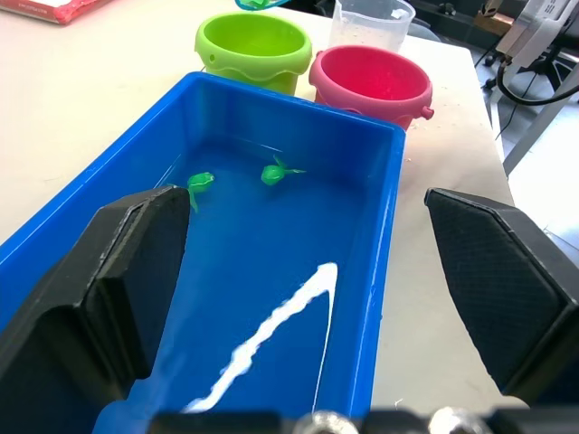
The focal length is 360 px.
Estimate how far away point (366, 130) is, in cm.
28.7
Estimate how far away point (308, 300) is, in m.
0.229
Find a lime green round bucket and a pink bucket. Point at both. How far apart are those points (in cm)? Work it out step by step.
Lime green round bucket: pixel (238, 40), depth ≈ 38.1 cm
Pink bucket: pixel (358, 79), depth ≈ 36.9 cm
Offset across the image ≈ 13.6 cm
Depth offset = 38.1 - 36.9 = 1.2 cm
Total distance = sqrt(offset across the image^2 + depth offset^2) = sqrt(13.6^2 + 1.2^2) = 13.7 cm
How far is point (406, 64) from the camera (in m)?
0.348
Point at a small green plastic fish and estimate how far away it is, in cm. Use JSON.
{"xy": [272, 174], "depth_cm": 30.9}
